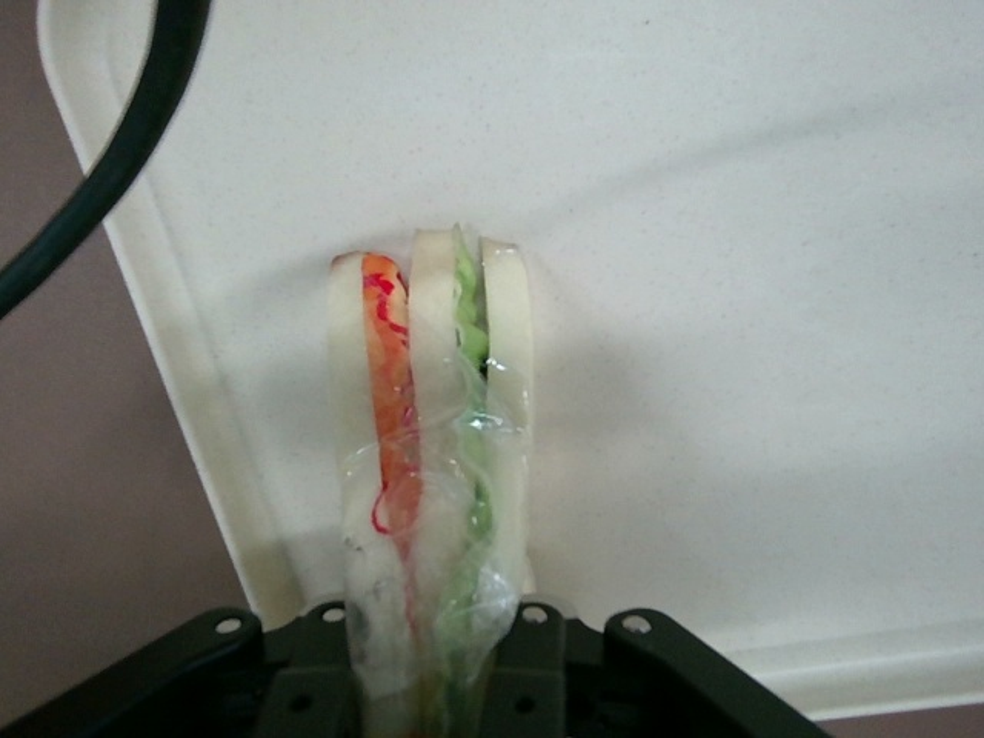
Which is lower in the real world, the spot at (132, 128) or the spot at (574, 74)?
the spot at (574, 74)
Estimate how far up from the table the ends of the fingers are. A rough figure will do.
3cm
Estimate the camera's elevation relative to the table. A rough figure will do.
18cm
